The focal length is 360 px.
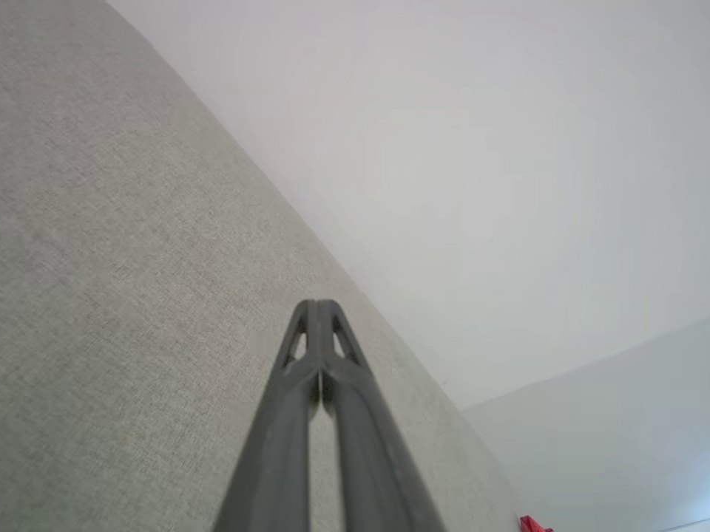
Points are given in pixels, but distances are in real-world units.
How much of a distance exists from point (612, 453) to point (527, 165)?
2.415ft

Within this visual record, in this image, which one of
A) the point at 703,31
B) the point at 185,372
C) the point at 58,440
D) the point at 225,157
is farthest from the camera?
the point at 703,31

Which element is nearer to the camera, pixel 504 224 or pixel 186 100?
pixel 186 100

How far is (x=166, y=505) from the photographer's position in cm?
15.6

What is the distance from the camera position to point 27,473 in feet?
0.40

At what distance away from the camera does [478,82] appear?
51.7cm

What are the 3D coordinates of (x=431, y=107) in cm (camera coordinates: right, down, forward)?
(11.1, -23.1, 53.4)

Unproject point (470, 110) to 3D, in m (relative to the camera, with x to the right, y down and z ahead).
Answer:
(0.166, -0.226, 0.537)

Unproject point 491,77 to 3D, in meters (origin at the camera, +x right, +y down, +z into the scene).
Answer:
(0.189, -0.263, 0.513)

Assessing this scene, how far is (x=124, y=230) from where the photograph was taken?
0.663 ft

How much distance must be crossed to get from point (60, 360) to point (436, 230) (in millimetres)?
574

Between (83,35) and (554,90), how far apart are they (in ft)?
1.85

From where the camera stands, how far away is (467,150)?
0.57 meters

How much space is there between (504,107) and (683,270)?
0.46 metres

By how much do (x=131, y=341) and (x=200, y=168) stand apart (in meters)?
0.18

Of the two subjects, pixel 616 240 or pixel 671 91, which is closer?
pixel 671 91

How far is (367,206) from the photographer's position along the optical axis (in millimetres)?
616

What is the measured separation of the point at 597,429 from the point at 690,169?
0.59 meters

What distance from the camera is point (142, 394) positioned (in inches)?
6.58

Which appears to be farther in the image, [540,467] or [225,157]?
[540,467]

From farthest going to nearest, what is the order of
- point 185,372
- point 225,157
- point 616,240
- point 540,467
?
point 540,467 → point 616,240 → point 225,157 → point 185,372

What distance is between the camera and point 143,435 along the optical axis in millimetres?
160

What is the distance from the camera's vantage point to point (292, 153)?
1.854 ft
